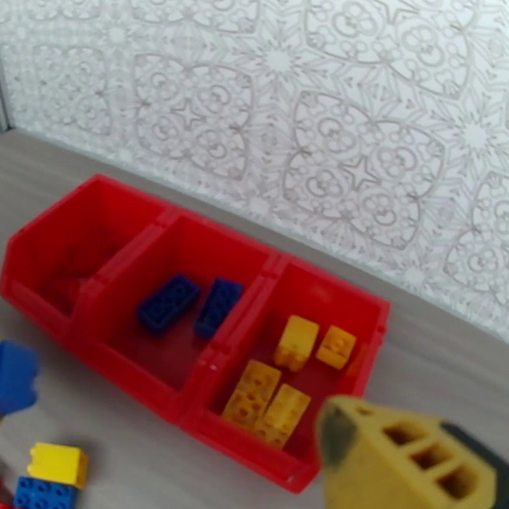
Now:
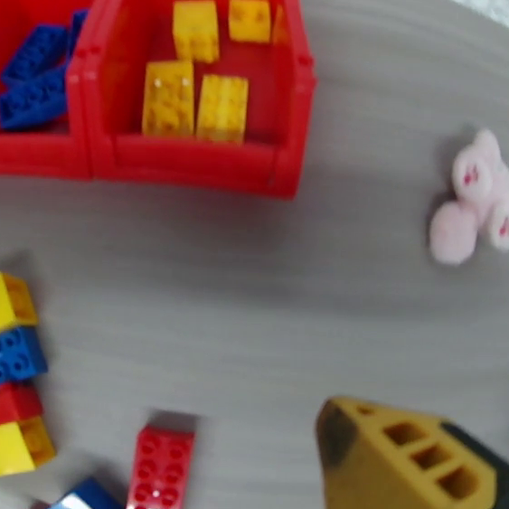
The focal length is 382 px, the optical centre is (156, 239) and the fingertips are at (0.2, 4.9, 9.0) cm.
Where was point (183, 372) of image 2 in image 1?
out of view
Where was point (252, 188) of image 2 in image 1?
[275, 479]
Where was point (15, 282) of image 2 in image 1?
[83, 458]
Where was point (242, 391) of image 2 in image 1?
out of view
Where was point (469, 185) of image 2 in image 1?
out of view
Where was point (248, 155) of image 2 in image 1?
[283, 460]
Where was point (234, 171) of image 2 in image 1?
[269, 465]
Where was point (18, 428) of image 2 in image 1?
out of view
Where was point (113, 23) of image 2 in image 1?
[245, 333]
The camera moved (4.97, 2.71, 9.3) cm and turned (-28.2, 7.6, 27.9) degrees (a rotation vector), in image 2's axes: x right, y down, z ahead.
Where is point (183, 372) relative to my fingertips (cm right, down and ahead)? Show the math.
In image 1: out of view, so can't triangulate
Estimated depth: about 21.4 cm
Right of the camera: about 1.6 cm
Down from the camera: about 7.9 cm
Offset = (right, down, depth) - fingertips = (1.6, 7.9, 21.4) - (0.2, 4.9, 9.0) = (1.4, 3.0, 12.4) cm
Between the fingers? no
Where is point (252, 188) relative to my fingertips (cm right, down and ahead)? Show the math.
In image 1: (275, 479)
Lens distortion: too large to triangulate
Estimated depth: about 20.4 cm
Right of the camera: about 5.3 cm
Down from the camera: about -2.8 cm
Offset = (right, down, depth) - fingertips = (5.3, -2.8, 20.4) - (0.2, 4.9, 9.0) = (5.1, -7.7, 11.4) cm
Between the fingers? no
